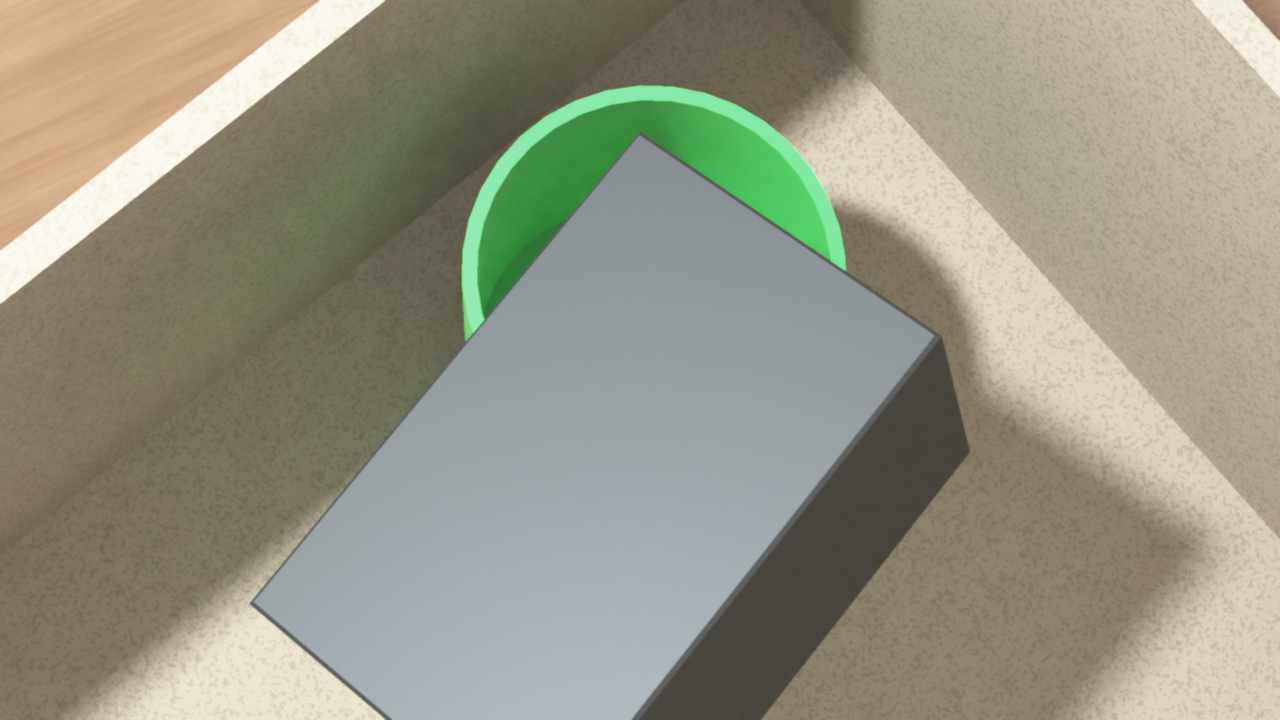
Need the farther of the box at x=632, y=476 and the spot at x=324, y=199 from the camera.
spot at x=324, y=199

Need the farther of the spot at x=272, y=246 and the spot at x=983, y=425 from the camera.
spot at x=983, y=425

Please report the distance between the lens and the spot at x=1033, y=148. Measure in cm.
52.4

Depth of the spot at x=260, y=411 from the viewer in cm?
55.7

distance camera the spot at x=1135, y=318
Measure in cm.
54.5

Looking at this photo, what's the depth of the spot at x=1091, y=621 in cm?
56.2

I need the actual distance from the spot at x=1091, y=621 to the box at x=632, y=476, not the on-screen one. Measure in cm.
21.5

